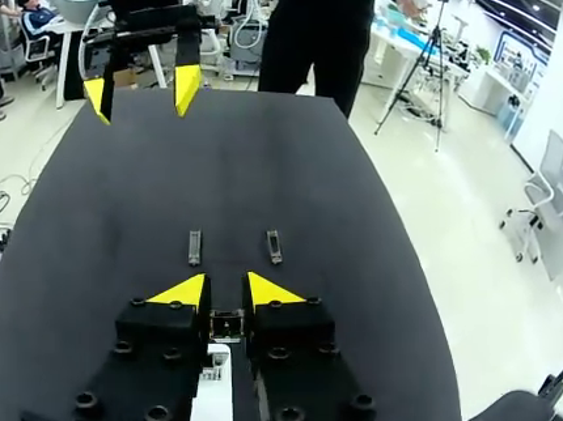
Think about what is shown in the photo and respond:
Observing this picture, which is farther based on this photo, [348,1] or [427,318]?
[348,1]

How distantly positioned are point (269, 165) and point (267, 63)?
0.619m

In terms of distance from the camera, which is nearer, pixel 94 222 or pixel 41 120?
pixel 94 222

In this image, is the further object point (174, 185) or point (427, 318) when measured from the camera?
point (174, 185)

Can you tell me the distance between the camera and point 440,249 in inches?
60.17

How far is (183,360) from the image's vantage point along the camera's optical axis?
0.211 ft

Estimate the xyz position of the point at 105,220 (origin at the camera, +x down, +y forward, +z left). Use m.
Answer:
(0.022, 0.358, 0.263)

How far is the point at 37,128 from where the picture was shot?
4.744 ft

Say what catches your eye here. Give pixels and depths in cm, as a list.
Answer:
- small dark optical module (227,324): 11.0 cm

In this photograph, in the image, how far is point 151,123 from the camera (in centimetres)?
51.7

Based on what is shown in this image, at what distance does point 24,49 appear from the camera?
65.25 inches

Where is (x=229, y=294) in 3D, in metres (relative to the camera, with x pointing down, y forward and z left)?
(0.108, 0.335, 0.062)

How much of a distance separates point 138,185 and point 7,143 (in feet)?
6.849

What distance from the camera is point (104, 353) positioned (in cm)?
24.5

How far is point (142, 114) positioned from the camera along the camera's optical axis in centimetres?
53.2

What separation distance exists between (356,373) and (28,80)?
3665mm

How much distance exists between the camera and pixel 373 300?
1.188 feet

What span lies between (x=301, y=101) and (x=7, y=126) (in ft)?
8.178
